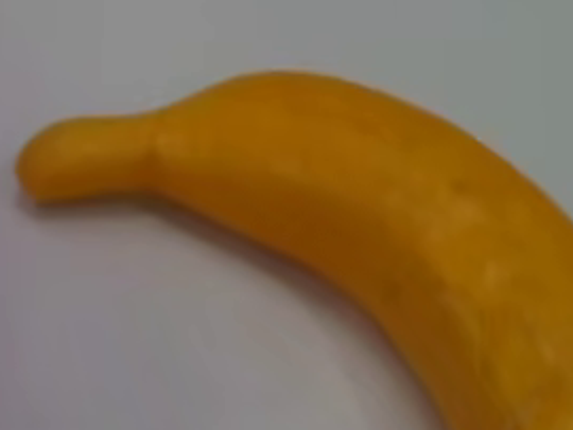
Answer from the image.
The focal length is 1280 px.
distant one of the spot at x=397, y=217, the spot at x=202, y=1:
The spot at x=202, y=1
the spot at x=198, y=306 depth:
25.5 cm
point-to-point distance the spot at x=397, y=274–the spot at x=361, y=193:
1.7 cm
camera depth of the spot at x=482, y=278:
22.3 cm
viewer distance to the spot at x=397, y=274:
23.5 cm
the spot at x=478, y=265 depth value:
22.4 cm
